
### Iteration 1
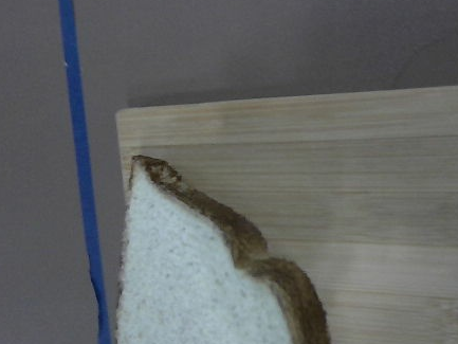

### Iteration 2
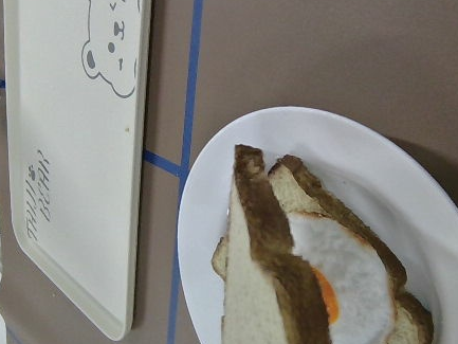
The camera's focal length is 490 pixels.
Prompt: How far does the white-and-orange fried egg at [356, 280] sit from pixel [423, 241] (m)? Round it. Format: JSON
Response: {"value_m": 0.04}

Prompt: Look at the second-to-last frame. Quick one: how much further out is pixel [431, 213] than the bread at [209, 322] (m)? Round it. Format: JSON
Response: {"value_m": 0.06}

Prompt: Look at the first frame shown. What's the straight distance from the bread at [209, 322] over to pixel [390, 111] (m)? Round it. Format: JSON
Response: {"value_m": 0.11}

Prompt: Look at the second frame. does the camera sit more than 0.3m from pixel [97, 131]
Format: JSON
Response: {"value": true}

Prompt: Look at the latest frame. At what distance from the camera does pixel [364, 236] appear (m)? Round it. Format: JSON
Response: {"value_m": 0.26}

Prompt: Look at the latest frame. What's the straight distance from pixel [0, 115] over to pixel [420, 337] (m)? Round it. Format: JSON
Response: {"value_m": 0.59}

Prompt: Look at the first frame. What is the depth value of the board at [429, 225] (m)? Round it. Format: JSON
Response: {"value_m": 0.20}

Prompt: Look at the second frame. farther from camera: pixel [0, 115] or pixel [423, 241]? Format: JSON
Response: {"value": "pixel [0, 115]"}

